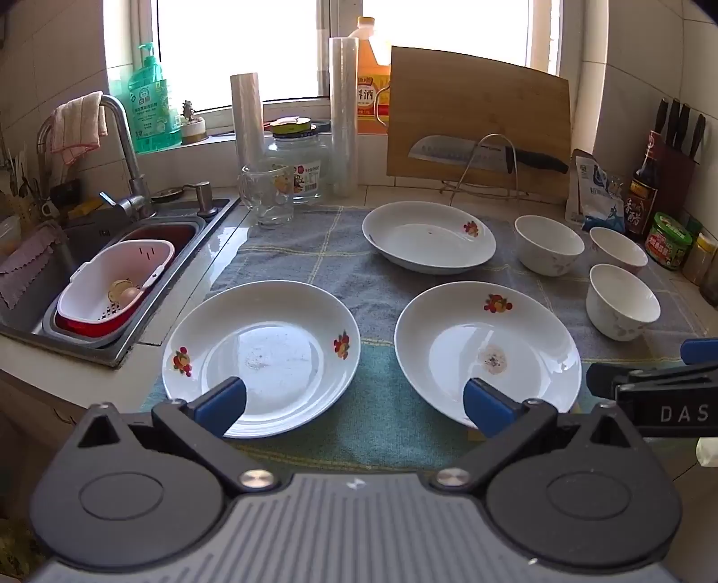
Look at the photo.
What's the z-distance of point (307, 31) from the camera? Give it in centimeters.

56.7 centimeters

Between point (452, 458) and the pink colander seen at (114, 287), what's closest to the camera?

point (452, 458)

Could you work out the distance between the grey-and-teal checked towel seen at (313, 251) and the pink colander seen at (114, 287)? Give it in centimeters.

36.5 centimeters

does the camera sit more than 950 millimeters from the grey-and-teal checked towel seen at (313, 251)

no

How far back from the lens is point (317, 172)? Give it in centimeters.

54.8 centimeters

